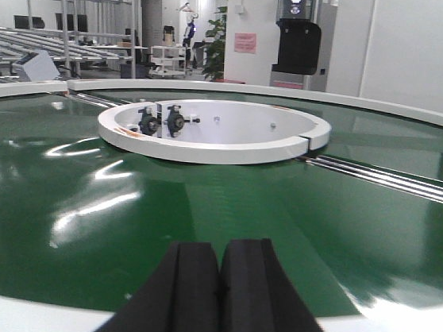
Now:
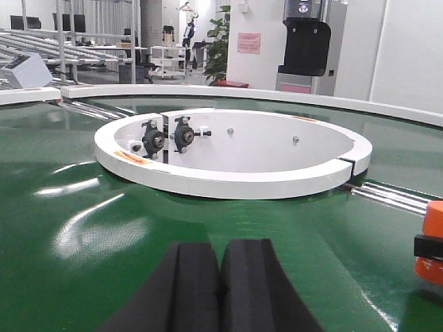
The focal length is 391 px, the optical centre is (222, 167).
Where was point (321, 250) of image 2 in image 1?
[270, 196]
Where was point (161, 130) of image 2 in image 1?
[155, 116]
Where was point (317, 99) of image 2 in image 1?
[300, 93]
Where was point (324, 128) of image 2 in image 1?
[296, 115]
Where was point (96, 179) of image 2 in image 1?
[98, 149]
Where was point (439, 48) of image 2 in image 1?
[424, 48]
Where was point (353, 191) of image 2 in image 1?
[308, 161]
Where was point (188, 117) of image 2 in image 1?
[179, 106]
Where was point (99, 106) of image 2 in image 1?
[102, 97]
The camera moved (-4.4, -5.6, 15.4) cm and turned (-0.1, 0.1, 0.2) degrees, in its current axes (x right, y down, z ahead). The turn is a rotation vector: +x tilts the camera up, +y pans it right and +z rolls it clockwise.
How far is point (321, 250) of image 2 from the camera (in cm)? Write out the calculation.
Same point in image 1: (270, 196)
Lens distortion: small
Corrected for the turn = (270, 196) rotated by (0.1, -0.1, -0.2) degrees = (269, 195)
Shift in y = 195 - 250 = -55 px
Pixels from centre = 195 - 167 = 28 px
Depth = (focal length × move down - pixels from centre × move ahead) / shift = (391 × (-5.6) - 28 × 15.4) / (-55) = (-2189.6 - 431.2) / (-55) = -2620.8 / (-55) = 47.7 cm
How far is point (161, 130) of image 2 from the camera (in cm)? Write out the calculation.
Same point in image 1: (155, 116)
Lens distortion: small
Corrected for the turn = (155, 116) rotated by (0.1, -0.1, -0.2) degrees = (154, 116)
Shift in y = 116 - 130 = -14 px
Pixels from centre = 116 - 167 = -51 px
Depth = (focal length × move down - pixels from centre × move ahead) / shift = (391 × (-5.6) - (-51) × 15.4) / (-14) = (-2189.6 - (-785.4)) / (-14) = -1404.2 / (-14) = 100.3 cm
